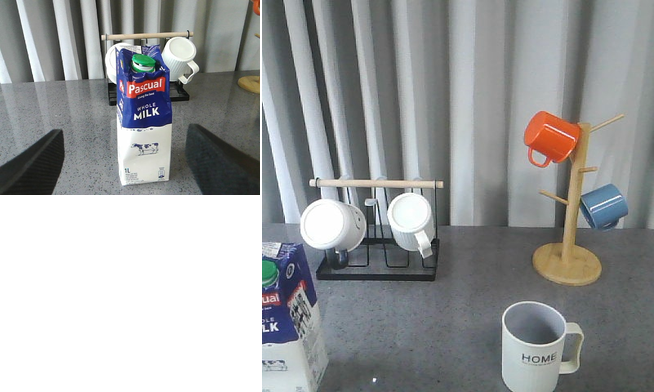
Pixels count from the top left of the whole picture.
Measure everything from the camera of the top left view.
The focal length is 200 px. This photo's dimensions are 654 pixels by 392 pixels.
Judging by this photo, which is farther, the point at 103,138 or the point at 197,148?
the point at 103,138

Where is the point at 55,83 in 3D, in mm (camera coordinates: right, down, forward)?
(-253, -20, 685)

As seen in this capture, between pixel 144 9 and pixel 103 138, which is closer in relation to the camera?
pixel 103 138

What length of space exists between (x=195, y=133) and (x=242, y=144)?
349mm

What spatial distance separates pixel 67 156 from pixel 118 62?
0.208 m

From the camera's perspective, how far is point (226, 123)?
1.493 feet

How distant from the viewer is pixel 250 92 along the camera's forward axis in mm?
598

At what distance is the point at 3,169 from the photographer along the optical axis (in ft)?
0.245

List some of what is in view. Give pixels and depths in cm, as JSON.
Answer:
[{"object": "milk", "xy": [143, 117], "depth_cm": 25.3}, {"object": "grey speckled counter", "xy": [61, 105], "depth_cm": 54.3}]

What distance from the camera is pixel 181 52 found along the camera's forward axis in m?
0.483

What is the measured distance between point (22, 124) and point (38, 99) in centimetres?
12.6

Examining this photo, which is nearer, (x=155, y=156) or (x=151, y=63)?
(x=151, y=63)

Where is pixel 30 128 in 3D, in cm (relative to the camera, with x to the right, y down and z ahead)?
(-22.2, 8.7, 45.0)

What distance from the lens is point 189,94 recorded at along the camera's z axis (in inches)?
23.37

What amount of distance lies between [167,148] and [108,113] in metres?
0.245

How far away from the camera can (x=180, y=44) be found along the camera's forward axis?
0.492 m

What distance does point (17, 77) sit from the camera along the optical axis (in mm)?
708

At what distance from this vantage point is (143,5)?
652 millimetres
